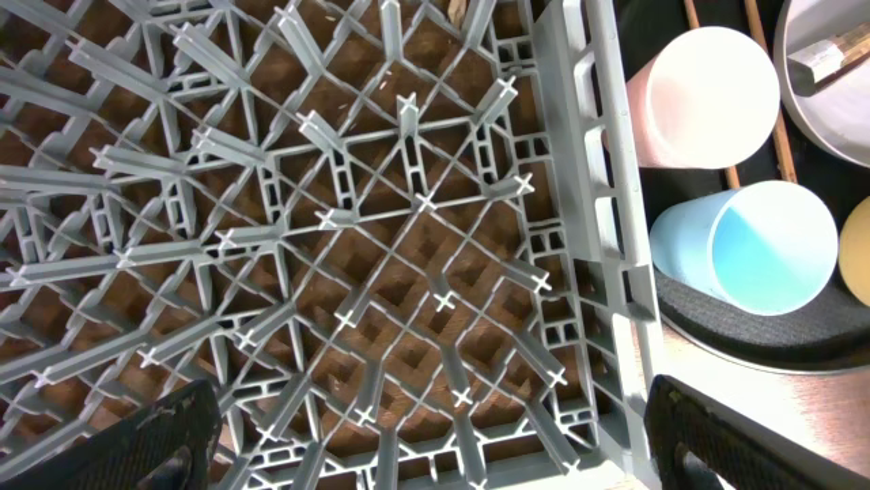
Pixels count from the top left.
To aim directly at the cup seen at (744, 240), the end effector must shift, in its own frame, down.
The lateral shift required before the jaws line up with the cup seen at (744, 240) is 20.8cm to the right.
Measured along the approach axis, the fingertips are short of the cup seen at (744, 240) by 19.6cm.
